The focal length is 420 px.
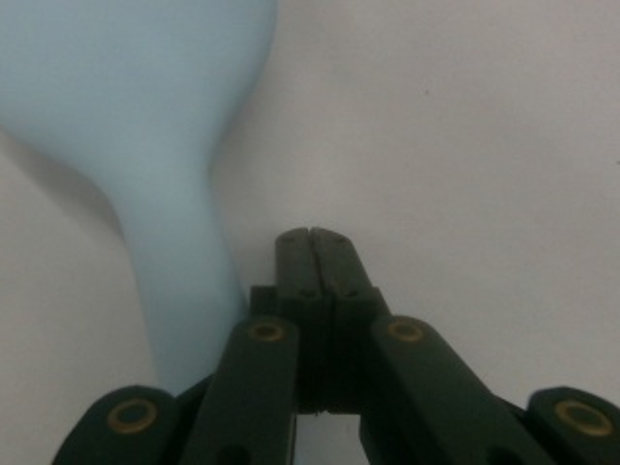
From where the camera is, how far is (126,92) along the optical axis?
2.50 inches

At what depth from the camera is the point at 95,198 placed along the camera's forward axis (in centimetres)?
11.0

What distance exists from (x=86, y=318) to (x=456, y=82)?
4.90 inches

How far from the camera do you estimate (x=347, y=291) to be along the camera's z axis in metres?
0.08

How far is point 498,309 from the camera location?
12.5 centimetres

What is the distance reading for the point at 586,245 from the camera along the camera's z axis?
0.13 metres

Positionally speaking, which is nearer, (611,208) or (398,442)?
(398,442)

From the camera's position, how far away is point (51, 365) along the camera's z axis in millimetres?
106

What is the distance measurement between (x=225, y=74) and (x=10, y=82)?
4.7 centimetres

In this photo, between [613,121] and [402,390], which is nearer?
[402,390]

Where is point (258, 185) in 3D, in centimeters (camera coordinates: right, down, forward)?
(-1.5, -1.3, 11.7)

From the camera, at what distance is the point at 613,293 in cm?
13.1

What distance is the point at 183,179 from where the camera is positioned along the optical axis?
2.74 inches

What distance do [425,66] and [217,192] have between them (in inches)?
2.79

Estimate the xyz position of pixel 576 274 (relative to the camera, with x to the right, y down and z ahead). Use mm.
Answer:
(77, 12, 129)

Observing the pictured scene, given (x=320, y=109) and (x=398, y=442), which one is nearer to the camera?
(x=398, y=442)

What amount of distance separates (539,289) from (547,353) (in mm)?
18

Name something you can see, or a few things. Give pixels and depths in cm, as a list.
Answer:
- brush (142, 146): 6.6 cm
